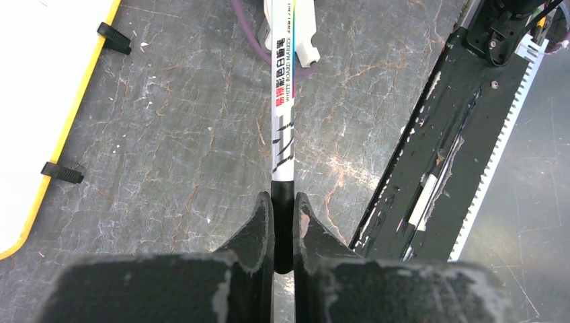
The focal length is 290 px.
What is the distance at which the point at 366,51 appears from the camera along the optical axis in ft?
1.25

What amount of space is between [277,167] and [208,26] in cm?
29.8

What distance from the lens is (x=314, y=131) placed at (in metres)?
0.36

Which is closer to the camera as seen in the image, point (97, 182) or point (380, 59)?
point (97, 182)

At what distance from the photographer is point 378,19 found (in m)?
0.39

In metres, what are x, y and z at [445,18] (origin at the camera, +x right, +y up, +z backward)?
(0.218, 0.201, -0.402)

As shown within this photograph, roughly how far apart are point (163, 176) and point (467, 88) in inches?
16.08

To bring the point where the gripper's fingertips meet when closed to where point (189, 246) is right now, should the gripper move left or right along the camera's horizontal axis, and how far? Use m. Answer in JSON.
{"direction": "left", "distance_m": 0.110}

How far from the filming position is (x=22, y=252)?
303 mm

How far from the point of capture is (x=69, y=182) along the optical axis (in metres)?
0.32

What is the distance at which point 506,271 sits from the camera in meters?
0.37

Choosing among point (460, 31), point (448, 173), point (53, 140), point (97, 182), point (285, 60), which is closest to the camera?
point (285, 60)

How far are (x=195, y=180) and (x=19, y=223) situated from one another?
0.17m

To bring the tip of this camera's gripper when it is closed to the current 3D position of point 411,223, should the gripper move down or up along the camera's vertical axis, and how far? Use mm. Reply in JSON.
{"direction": "down", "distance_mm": 58}

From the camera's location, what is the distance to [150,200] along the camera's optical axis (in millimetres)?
325

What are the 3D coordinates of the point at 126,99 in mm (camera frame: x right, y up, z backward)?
(-188, 73, -334)

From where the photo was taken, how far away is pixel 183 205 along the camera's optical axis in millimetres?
329

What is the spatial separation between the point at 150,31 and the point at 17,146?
18.3 cm

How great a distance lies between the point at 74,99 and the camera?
0.30m

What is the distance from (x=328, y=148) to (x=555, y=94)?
343mm

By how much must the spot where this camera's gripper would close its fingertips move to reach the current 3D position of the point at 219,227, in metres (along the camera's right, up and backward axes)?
(-0.078, -0.056, -0.183)

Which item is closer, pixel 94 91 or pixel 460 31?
pixel 94 91

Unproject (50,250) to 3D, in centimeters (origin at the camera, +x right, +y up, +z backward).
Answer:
(-25.5, -9.4, -30.6)

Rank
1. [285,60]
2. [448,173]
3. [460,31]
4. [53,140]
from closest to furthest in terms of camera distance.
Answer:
[285,60] → [53,140] → [448,173] → [460,31]

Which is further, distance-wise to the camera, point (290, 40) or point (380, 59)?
point (380, 59)

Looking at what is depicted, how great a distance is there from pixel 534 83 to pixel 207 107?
45.1 centimetres

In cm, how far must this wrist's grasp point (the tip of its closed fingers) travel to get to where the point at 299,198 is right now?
1.8
